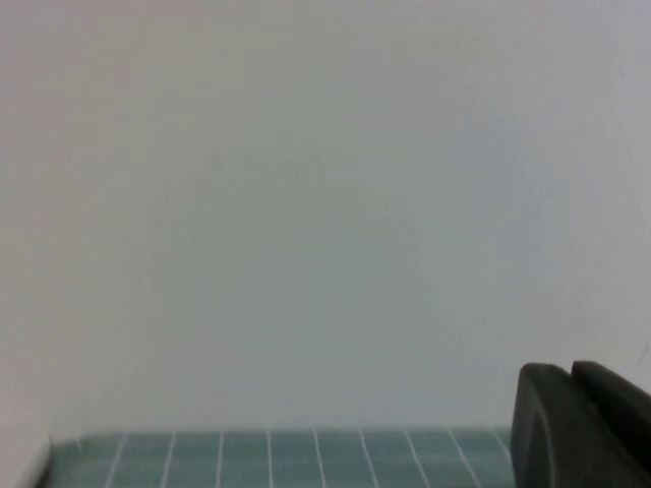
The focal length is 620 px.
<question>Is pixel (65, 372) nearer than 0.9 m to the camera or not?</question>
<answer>Yes.</answer>
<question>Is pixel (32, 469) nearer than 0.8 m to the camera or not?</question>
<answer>Yes.</answer>
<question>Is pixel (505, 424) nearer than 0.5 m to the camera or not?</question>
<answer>No.</answer>
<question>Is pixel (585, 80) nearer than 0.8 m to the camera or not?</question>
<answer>Yes.</answer>
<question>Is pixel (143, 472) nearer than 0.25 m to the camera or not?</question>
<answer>No.</answer>
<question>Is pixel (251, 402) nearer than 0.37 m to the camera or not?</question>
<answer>No.</answer>
